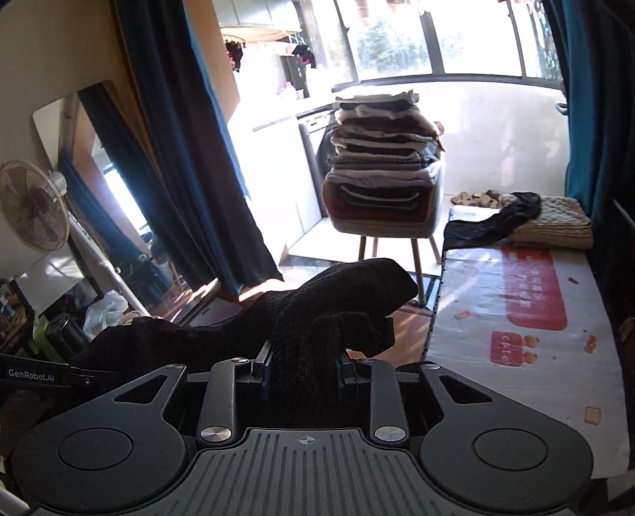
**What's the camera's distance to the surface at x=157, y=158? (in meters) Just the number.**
1.56

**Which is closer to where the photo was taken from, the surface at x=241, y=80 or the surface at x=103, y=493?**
surface at x=103, y=493

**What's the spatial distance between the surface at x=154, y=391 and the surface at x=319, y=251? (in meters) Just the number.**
1.99

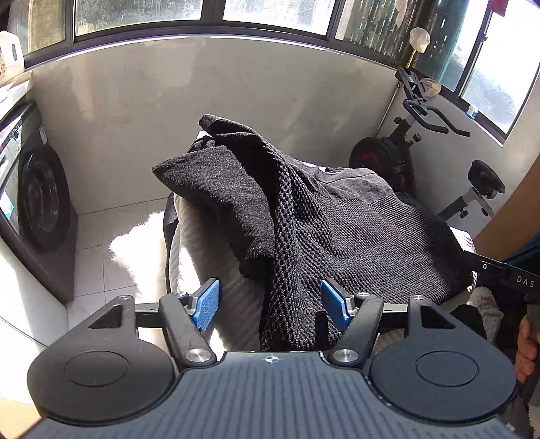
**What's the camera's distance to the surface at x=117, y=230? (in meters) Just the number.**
1.25

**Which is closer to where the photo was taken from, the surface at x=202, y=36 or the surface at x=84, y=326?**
surface at x=84, y=326

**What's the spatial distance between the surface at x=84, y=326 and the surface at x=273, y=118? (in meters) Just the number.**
1.51

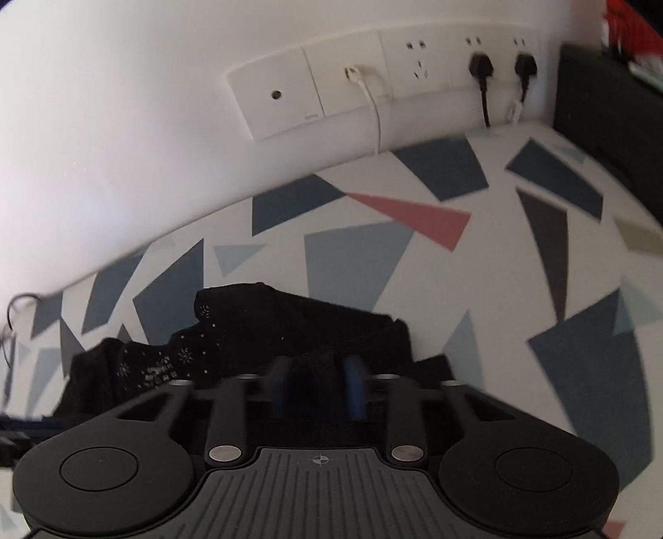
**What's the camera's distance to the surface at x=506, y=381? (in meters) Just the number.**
0.17

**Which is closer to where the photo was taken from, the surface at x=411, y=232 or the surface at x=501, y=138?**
surface at x=411, y=232

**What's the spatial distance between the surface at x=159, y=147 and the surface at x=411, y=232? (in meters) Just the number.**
0.29

